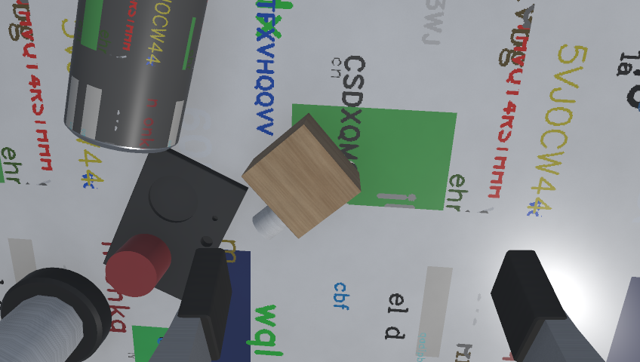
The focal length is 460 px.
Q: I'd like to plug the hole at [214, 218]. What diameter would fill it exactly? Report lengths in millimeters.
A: 5
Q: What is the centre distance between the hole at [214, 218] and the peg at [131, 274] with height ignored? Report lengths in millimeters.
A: 69
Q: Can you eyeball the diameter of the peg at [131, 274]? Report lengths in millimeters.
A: 40
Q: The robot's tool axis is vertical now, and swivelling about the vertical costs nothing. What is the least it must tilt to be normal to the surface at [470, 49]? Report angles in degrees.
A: 0
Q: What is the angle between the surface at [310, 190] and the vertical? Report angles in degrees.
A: 90
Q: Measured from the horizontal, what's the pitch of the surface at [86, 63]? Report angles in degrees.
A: 23
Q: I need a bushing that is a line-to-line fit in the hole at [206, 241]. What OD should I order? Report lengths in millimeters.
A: 10
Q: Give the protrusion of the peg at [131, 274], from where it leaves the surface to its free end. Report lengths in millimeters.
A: 31
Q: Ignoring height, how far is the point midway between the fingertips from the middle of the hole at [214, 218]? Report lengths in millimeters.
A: 133
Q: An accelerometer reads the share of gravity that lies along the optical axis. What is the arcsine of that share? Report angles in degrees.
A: 71
